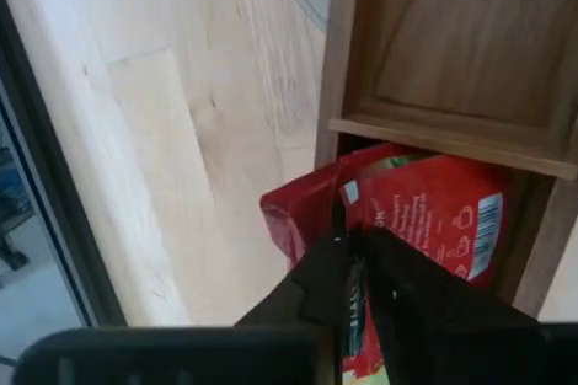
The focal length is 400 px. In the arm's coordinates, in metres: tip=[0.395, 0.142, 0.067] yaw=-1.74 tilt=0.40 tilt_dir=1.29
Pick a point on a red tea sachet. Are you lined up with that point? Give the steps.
Red tea sachet: pixel (428, 219)
Where the gripper would land: (400, 167)
Offset right in the image ≈ 0.019 m
Offset up in the image ≈ 0.002 m
Image right, in the arm's axes = (cos(yaw), sin(yaw)) = (cos(-1.74), sin(-1.74)) = (-0.168, -0.986)
Image up, in the arm's axes = (-sin(yaw), cos(yaw)) = (0.986, -0.168)
Move = offset right × image right + offset up × image up = 0.019 × (-0.168, -0.986) + 0.002 × (0.986, -0.168) = (-0.001, -0.019) m
Goal = tip + move = (0.395, 0.142) + (-0.001, -0.019) = (0.394, 0.123) m
Length of the move = √((-0.001)² + (-0.019)²) = 0.019 m
Lined up (within 0.02 m)? 0.019 < 0.02, so yes
